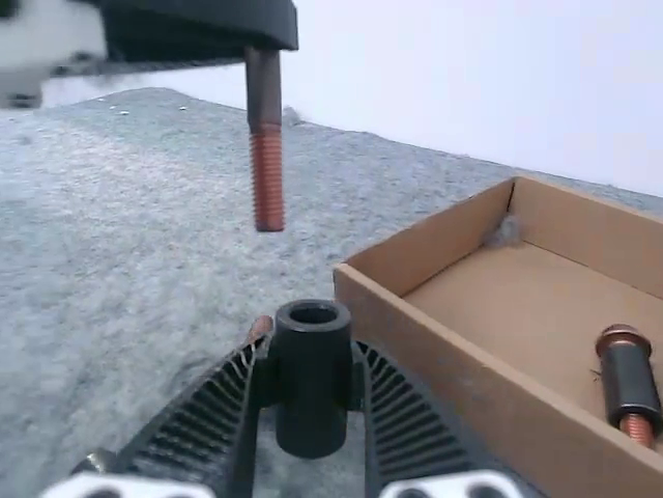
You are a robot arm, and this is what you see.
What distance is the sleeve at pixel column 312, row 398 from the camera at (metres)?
0.115 m
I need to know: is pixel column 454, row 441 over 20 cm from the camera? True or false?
False
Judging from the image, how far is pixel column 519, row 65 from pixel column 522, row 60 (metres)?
0.005 m
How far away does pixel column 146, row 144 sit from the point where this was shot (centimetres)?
48.4 cm
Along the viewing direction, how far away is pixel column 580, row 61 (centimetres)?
37.9 cm
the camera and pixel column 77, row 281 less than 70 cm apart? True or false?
True
